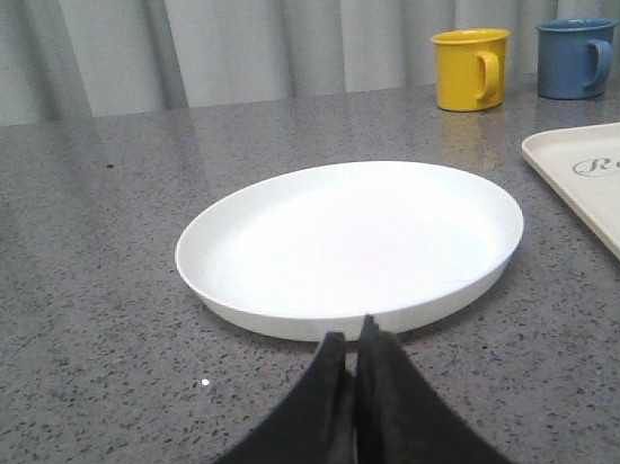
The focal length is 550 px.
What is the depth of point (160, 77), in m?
0.70
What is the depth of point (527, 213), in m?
0.34
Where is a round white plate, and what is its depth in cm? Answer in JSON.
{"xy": [309, 250], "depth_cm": 31.9}
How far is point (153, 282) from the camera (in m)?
0.31
